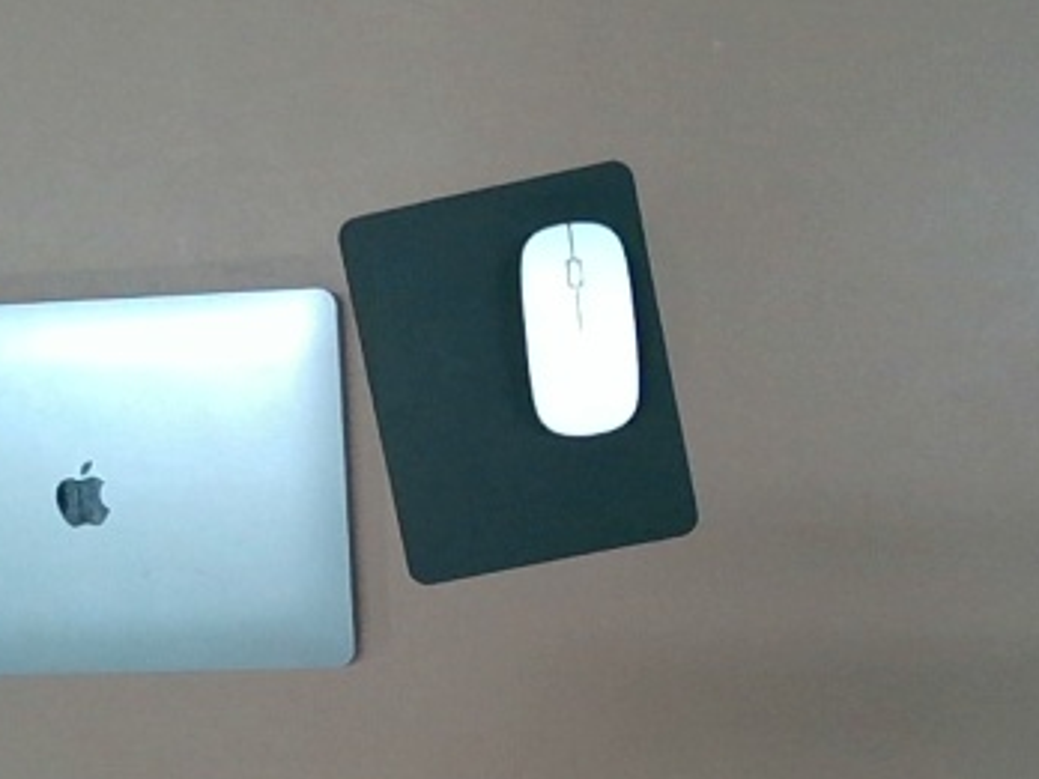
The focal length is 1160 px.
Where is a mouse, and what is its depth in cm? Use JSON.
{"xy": [574, 329], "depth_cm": 61.1}
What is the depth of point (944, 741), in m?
0.651
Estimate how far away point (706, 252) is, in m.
0.631
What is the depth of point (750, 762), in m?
0.658
